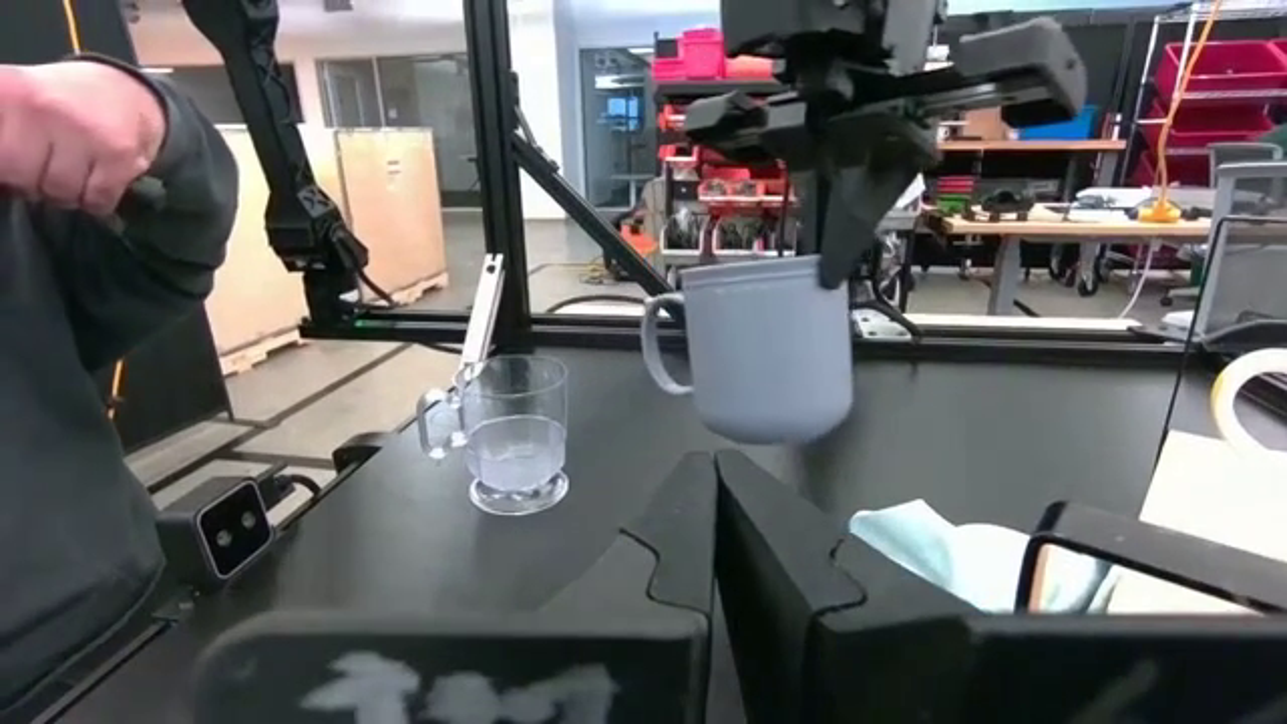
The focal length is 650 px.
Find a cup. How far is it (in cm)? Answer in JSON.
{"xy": [771, 348], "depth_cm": 31.0}
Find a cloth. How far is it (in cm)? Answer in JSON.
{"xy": [968, 556], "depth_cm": 32.7}
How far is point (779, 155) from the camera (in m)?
0.320
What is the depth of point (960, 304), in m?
3.099
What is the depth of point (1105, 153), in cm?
332.5
